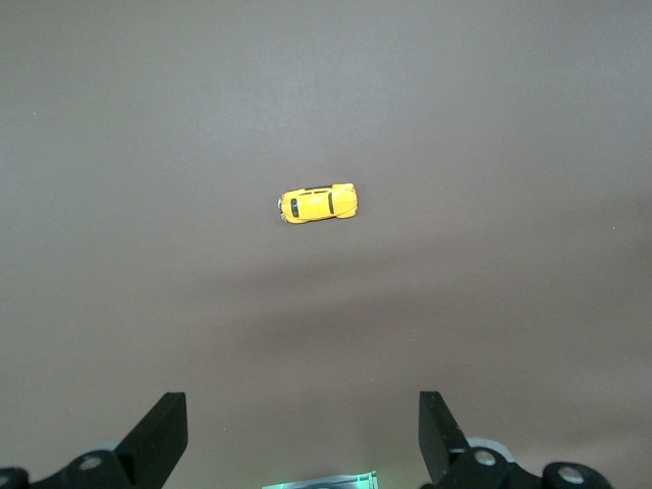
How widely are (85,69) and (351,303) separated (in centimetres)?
48.5

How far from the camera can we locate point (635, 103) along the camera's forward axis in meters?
0.555

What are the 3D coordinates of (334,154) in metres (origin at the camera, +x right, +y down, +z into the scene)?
(0.008, -0.132, 0.553)

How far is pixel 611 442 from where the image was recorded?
67.0cm

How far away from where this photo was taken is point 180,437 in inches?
5.72

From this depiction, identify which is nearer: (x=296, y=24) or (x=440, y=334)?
(x=296, y=24)

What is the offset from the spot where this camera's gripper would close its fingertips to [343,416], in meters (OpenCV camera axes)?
(0.034, 0.209, 0.475)

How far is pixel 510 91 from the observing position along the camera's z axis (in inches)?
21.43

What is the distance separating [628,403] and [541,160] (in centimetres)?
44.3

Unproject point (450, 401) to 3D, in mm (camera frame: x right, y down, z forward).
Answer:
(199, 250, 642)

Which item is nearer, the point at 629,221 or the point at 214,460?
the point at 629,221

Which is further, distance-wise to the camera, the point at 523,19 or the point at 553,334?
the point at 553,334

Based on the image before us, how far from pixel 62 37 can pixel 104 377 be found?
0.484 metres

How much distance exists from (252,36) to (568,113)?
45.1 cm

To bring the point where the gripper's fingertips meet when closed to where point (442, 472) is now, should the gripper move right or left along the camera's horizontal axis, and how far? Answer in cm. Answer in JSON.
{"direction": "right", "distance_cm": 4.5}

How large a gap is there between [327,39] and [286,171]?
182mm

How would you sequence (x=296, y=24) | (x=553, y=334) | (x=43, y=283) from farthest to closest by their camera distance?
(x=553, y=334)
(x=43, y=283)
(x=296, y=24)

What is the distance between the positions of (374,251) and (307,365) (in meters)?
0.208

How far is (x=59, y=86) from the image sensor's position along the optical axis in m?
0.518

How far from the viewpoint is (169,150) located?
21.33 inches

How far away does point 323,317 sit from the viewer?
0.602 metres

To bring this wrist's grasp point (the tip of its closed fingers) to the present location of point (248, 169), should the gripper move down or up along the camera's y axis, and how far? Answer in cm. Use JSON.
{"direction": "up", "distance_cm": 17.3}

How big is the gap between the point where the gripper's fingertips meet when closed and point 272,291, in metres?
0.433

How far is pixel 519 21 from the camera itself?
526 mm

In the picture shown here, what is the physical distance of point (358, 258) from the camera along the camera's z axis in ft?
1.921

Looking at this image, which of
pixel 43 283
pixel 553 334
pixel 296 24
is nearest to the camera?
pixel 296 24

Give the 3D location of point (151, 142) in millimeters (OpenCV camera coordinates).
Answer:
(-244, -146, 538)
